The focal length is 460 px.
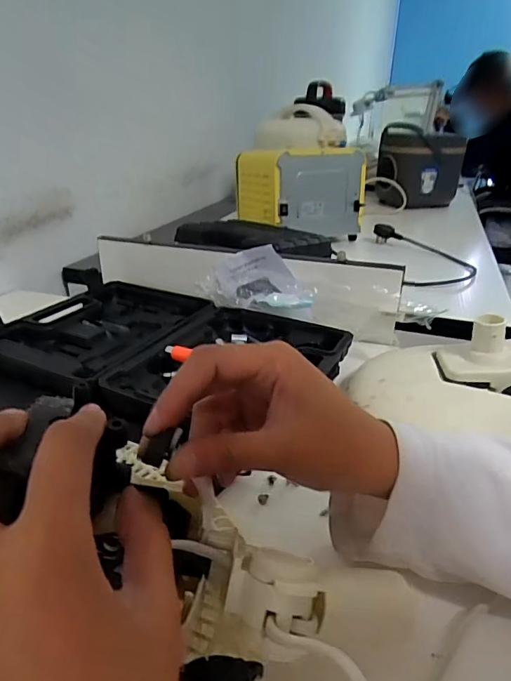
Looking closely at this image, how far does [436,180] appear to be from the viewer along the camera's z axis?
3.885ft

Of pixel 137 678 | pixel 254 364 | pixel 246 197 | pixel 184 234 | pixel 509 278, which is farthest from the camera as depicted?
pixel 509 278

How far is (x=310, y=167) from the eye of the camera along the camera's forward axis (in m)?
0.83

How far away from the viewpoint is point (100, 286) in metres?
0.62

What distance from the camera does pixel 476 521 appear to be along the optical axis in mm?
236

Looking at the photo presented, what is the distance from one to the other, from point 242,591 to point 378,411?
0.697 feet

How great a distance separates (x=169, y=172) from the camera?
1.06 meters

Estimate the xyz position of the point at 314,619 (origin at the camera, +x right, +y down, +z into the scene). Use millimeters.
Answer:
(24, 115, 189)

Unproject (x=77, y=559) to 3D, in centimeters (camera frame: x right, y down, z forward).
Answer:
(-5.0, 6.2, 13.0)

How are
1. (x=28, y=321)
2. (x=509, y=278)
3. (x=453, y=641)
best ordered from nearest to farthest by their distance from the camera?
(x=453, y=641), (x=28, y=321), (x=509, y=278)

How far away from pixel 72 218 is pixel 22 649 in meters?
0.77

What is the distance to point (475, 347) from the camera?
387 mm

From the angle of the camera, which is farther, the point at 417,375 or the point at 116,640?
the point at 417,375

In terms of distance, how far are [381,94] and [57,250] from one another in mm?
1148

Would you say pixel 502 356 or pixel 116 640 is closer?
pixel 116 640

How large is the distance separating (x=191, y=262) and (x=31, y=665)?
491 millimetres

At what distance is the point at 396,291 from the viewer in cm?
51.0

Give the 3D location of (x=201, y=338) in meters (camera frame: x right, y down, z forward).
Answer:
(-0.057, -0.002, 0.487)

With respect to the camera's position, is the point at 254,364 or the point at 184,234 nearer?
the point at 254,364

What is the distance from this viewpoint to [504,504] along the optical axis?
0.779ft

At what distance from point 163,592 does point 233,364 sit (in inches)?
3.77

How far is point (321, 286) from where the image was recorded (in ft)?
1.72

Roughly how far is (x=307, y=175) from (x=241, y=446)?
730 millimetres
